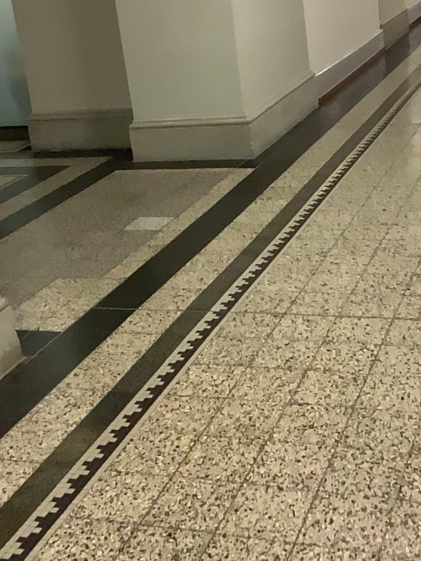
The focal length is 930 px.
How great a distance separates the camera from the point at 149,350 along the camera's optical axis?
3.29 m

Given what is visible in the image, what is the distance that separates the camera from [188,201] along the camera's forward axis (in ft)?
15.9

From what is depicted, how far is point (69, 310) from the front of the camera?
145 inches

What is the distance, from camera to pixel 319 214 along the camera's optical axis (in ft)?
14.4

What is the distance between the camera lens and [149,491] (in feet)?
8.22

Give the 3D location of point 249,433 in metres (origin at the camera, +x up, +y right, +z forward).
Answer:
(-0.43, 0.11, 2.69)

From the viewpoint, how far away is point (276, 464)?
99.9 inches

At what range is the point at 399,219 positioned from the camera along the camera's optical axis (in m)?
4.20

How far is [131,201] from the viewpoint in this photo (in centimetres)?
500

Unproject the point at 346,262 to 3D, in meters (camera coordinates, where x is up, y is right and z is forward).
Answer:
(0.07, 0.56, 3.80)

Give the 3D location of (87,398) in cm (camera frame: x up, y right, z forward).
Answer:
(-37, -38, 302)

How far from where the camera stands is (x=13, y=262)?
13.9 feet
